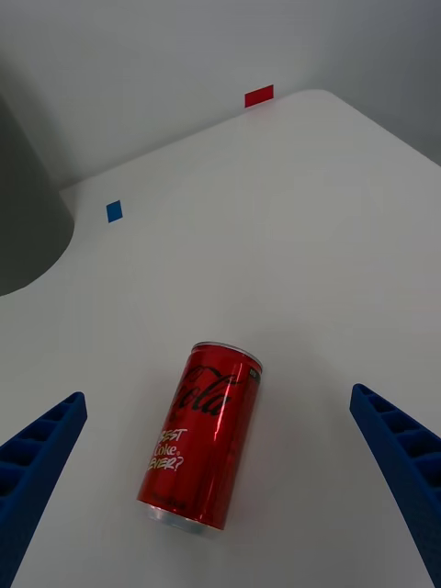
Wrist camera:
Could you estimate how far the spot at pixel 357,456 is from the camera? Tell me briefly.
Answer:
The spot at pixel 357,456 appears at a camera distance of 22.5 centimetres.
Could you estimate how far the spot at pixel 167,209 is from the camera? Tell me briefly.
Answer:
The spot at pixel 167,209 appears at a camera distance of 42.5 centimetres.
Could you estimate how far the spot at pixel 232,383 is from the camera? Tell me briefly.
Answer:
The spot at pixel 232,383 appears at a camera distance of 22.5 centimetres.
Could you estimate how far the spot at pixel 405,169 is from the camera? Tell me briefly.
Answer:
The spot at pixel 405,169 appears at a camera distance of 37.0 centimetres.
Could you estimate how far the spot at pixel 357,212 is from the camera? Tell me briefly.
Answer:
The spot at pixel 357,212 appears at a camera distance of 35.0 centimetres.
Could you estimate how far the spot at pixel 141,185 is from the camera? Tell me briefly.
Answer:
The spot at pixel 141,185 appears at a camera distance of 47.0 centimetres.
